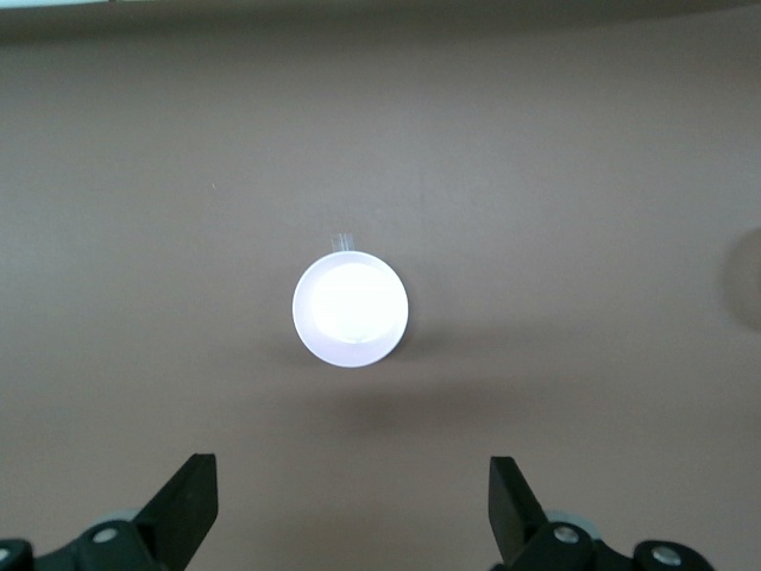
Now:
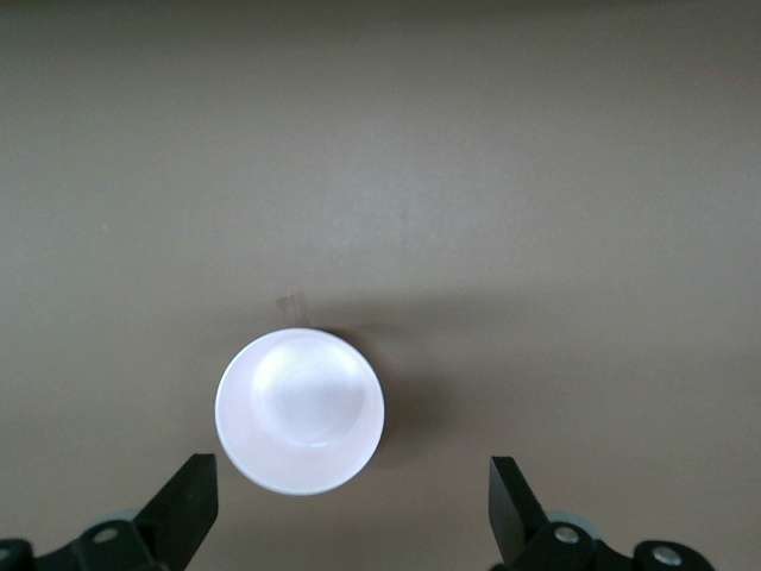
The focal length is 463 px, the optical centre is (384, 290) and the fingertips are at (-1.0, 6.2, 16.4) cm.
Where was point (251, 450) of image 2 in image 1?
[314, 337]
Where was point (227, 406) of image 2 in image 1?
[300, 305]
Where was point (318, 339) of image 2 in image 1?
[366, 264]
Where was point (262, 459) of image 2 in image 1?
[320, 344]
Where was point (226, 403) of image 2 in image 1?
[299, 303]
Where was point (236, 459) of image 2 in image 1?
[303, 341]
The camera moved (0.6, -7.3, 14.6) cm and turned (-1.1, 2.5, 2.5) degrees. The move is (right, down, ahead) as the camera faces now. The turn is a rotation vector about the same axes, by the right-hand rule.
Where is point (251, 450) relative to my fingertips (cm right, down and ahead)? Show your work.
In image 1: (314, 337)
Lens distortion: small
With the camera's turn undone = (314, 337) rotated by (1.1, -2.5, -2.5) degrees = (295, 332)
Shift in y = 332 - 450 = -118 px
Pixels from centre = 332 - 290 = 42 px
Depth = (focal length * move down - pixels from centre * move ahead) / shift = (463 * (-7.3) - 42 * 14.6) / (-118) = (-3379.9 - 613.2) / (-118) = -3993.1 / (-118) = 33.8 cm
Right of the camera = (x - centre x) * depth / focal length = (251 - 384) * 33.8 / 463 = -9.7 cm
Down from the camera = (y - centre y) * depth / focal length = (450 - 290) * 33.8 / 463 = 11.7 cm
From the fingertips = (right, down, depth) - fingertips = (-9.7, 11.7, 33.8) - (-1.0, 6.2, 16.4) = (-8.7, 5.5, 17.4) cm
Would the fingertips close on that exact spot? no
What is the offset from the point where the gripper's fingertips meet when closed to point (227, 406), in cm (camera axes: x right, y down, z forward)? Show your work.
In image 1: (300, 305)
Lens distortion: small
With the camera's turn undone = (300, 305) rotated by (1.1, -2.5, -2.5) degrees = (280, 300)
Shift in y = 300 - 406 = -106 px
Pixels from centre = 300 - 290 = 10 px
Depth = (focal length * move down - pixels from centre * move ahead) / shift = (463 * (-7.3) - 10 * 14.6) / (-106) = (-3379.9 - 146) / (-106) = -3525.9 / (-106) = 33.3 cm
Right of the camera = (x - centre x) * depth / focal length = (227 - 384) * 33.3 / 463 = -11.3 cm
Down from the camera = (y - centre y) * depth / focal length = (406 - 290) * 33.3 / 463 = 8.3 cm
From the fingertips = (right, down, depth) - fingertips = (-11.3, 8.3, 33.3) - (-1.0, 6.2, 16.4) = (-10.3, 2.1, 16.9) cm
Would the fingertips close on that exact spot? no
